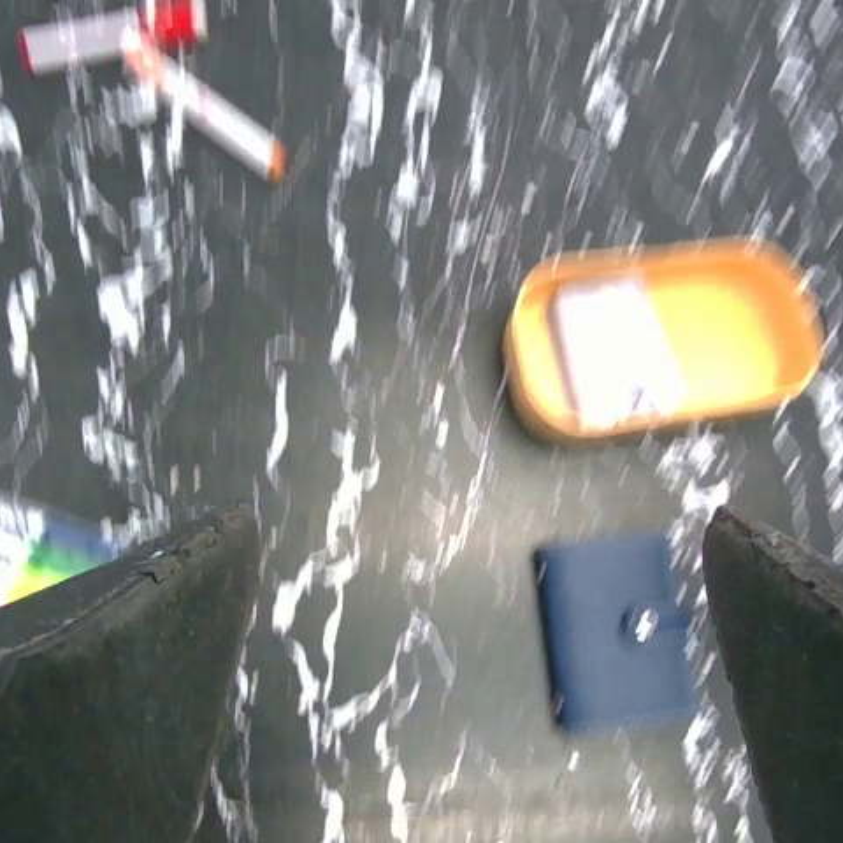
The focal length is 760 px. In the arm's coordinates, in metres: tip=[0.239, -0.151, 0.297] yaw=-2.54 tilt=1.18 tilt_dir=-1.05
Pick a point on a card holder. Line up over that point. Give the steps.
Card holder: pixel (617, 622)
Spot straight below the gripper: (380, 606)
Gap right in the picture ≈ 0.129 m
Gap up in the picture ≈ -0.008 m
Picture right, in the arm's axes = (cos(yaw), sin(yaw)) = (cos(-2.54), sin(-2.54)) = (-0.824, -0.566)
Picture up, in the arm's axes = (-sin(yaw), cos(yaw)) = (0.566, -0.824)
Move = gap right * picture right + gap up * picture up = 0.129 * (-0.824, -0.566) + (-0.008) * (0.566, -0.824) = (-0.111, -0.066) m
Target = tip + move = (0.239, -0.151) + (-0.111, -0.066) = (0.128, -0.217) m
Length of the move = sqrt((-0.111)^2 + (-0.066)^2) = 0.129 m
Already lined up (within 0.02 m)? 0.129 >= 0.02, so no
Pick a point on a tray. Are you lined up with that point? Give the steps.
Tray: pixel (736, 311)
Spot straight below the gripper: (380, 606)
Gap right in the picture ≈ 0.226 m
Gap up in the picture ≈ 0.194 m
Picture right, in the arm's axes = (cos(yaw), sin(yaw)) = (cos(-2.54), sin(-2.54)) = (-0.824, -0.566)
Picture up, in the arm's axes = (-sin(yaw), cos(yaw)) = (0.566, -0.824)
Move = gap right * picture right + gap up * picture up = 0.226 * (-0.824, -0.566) + 0.194 * (0.566, -0.824) = (-0.076, -0.288) m
Target = tip + move = (0.239, -0.151) + (-0.076, -0.288) = (0.163, -0.439) m
Length of the move = sqrt((-0.076)^2 + (-0.288)^2) = 0.298 m
Lined up (within 0.02 m)? 0.298 >= 0.02, so no
